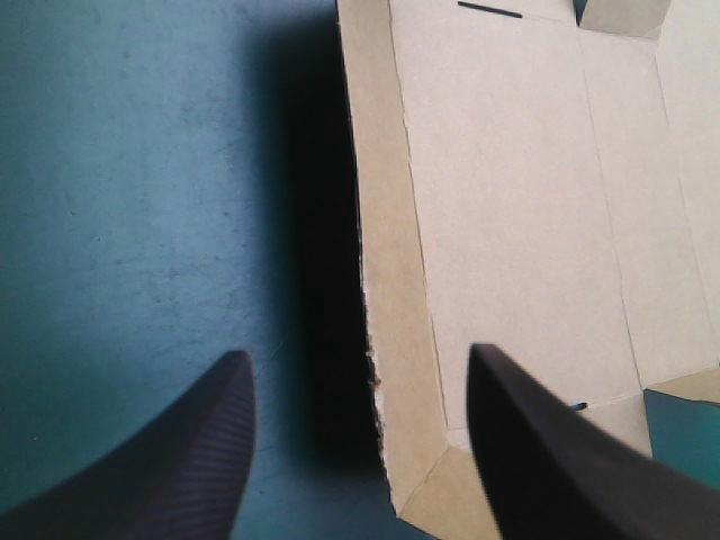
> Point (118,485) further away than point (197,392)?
no
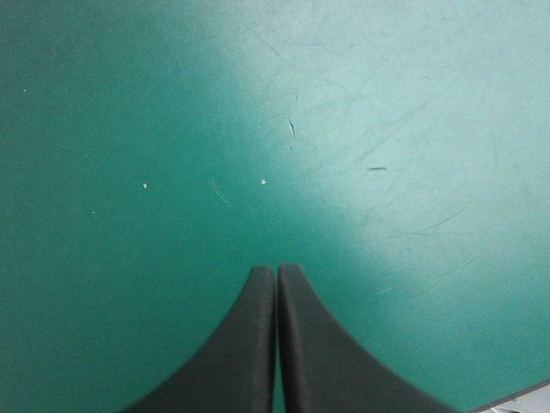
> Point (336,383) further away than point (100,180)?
no
